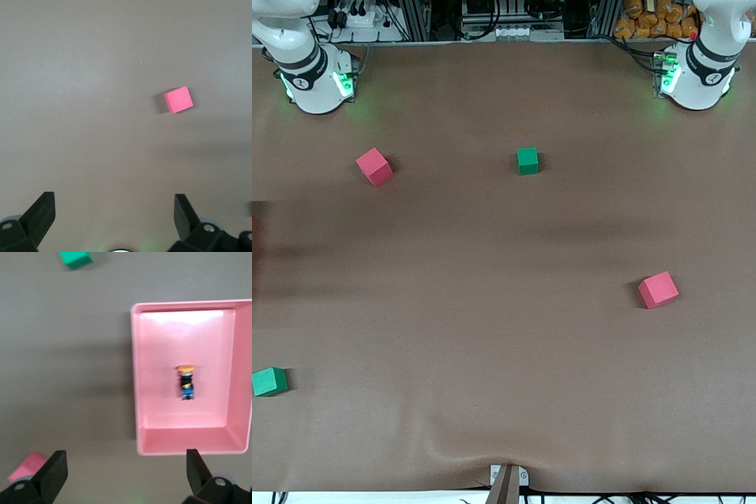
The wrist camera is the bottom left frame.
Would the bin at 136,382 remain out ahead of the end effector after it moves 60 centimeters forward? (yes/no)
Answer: no
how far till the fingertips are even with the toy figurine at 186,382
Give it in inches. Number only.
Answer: 12
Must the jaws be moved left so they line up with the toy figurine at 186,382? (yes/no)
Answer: no
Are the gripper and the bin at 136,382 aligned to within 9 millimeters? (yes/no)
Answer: no
